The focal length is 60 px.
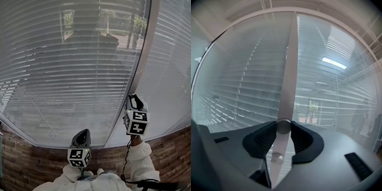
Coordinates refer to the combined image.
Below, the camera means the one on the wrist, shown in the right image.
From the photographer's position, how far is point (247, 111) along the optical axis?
0.146 metres

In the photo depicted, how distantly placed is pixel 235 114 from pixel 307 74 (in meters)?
0.269

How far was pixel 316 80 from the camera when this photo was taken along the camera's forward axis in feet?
0.521

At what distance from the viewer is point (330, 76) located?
16.1cm

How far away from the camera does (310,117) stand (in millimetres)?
145

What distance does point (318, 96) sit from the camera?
0.153m

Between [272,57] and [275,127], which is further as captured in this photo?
[272,57]

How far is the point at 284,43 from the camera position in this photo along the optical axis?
0.176m

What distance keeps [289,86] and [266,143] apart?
0.374 ft

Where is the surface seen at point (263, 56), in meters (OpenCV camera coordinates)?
(-0.080, -0.140, 0.170)

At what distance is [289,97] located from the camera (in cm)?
12.0

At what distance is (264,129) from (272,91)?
0.105m

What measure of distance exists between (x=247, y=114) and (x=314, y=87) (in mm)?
213

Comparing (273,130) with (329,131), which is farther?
(329,131)

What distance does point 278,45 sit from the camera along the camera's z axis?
0.573ft

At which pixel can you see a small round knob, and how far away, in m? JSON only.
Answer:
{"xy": [283, 126], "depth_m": 0.101}

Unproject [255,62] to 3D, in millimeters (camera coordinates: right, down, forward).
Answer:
(-110, -117, 167)

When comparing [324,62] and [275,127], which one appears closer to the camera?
[275,127]
